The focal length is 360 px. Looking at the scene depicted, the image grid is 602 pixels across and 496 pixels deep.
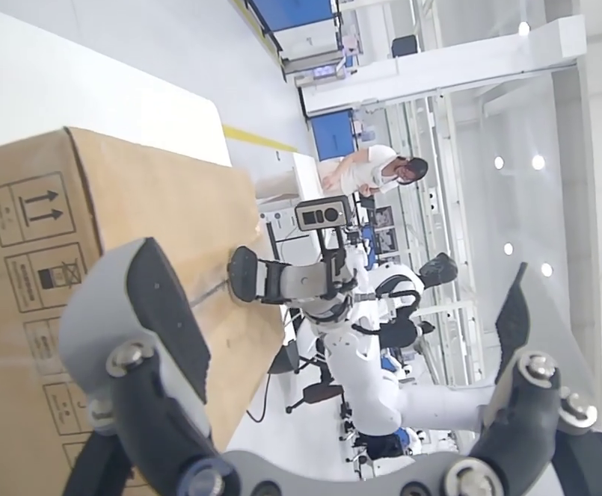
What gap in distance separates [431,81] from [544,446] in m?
6.326

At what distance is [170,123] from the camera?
2.093 feet

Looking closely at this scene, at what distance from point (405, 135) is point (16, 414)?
733.1cm

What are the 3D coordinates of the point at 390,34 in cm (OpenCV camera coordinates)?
(149.6, -361.3, 582.4)

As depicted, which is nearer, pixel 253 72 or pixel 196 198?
pixel 196 198

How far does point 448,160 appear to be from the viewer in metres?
6.385

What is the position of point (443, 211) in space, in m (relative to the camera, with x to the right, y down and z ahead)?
(2.676, -0.685, 6.495)

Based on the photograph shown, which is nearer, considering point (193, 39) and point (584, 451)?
point (584, 451)

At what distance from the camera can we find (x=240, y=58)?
3515 millimetres

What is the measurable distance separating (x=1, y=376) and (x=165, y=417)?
222mm

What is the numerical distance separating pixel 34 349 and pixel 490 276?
23.924 feet

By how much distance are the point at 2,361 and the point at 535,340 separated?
0.278 metres

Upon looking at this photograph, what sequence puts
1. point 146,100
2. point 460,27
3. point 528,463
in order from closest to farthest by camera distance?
point 528,463 < point 146,100 < point 460,27

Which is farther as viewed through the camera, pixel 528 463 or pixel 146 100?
pixel 146 100

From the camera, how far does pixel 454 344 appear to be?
6467mm

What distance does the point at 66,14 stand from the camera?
1.366 metres

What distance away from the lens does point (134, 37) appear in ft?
5.954

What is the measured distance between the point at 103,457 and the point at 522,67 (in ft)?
21.017

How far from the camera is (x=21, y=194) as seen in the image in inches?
8.10

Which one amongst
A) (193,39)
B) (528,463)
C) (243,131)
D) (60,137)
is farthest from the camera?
(243,131)

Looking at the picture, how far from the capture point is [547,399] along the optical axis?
0.069 m

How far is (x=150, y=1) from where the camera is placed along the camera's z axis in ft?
6.638

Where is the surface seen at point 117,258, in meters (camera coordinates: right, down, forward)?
(-0.046, 0.003, 0.094)
